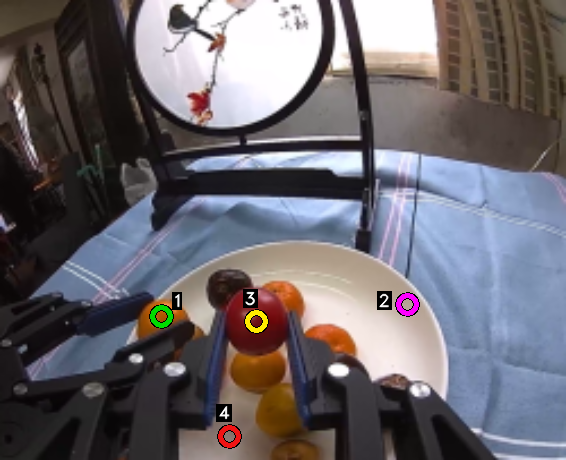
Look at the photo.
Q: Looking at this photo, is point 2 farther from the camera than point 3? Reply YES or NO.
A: YES
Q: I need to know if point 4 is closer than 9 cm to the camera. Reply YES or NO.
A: NO
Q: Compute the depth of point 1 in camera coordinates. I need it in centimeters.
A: 15.1 cm
